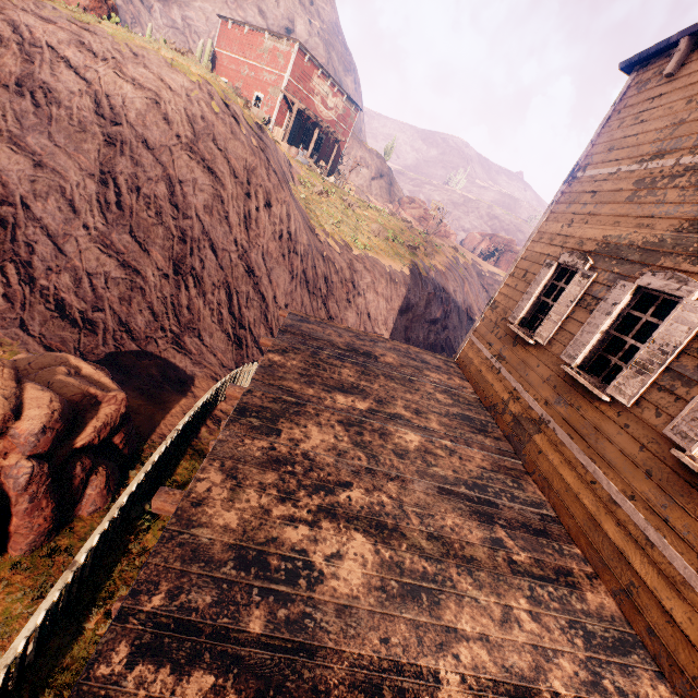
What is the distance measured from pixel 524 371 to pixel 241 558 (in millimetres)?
5550

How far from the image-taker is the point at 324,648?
2.41m

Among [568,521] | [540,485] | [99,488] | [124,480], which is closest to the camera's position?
[568,521]

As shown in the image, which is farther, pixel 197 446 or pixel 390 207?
pixel 390 207

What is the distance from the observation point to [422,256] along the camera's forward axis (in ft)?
83.2

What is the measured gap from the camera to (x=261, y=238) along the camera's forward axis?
13.3 m

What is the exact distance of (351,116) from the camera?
107ft

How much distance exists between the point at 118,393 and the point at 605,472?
8.00m

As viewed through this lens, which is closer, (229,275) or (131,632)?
(131,632)

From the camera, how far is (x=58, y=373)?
21.0 ft

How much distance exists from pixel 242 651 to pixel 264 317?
1187 cm

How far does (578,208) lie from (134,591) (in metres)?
8.56

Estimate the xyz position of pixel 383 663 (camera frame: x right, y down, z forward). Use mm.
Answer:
(240, 2194, 2434)

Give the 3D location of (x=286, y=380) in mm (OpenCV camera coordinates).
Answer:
(-988, 489, 5496)

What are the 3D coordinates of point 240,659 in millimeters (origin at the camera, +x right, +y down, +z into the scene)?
(-686, 1962, 2207)

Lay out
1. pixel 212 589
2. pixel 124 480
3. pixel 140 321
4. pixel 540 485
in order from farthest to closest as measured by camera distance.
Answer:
pixel 140 321
pixel 124 480
pixel 540 485
pixel 212 589

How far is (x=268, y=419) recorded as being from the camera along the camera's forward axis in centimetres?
448

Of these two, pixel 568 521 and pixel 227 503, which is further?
pixel 568 521

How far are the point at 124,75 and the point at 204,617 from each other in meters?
15.6

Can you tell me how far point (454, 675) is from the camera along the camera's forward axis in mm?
2506

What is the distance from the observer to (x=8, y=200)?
366 inches

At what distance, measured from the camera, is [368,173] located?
50469mm

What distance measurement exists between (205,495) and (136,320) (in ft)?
29.6
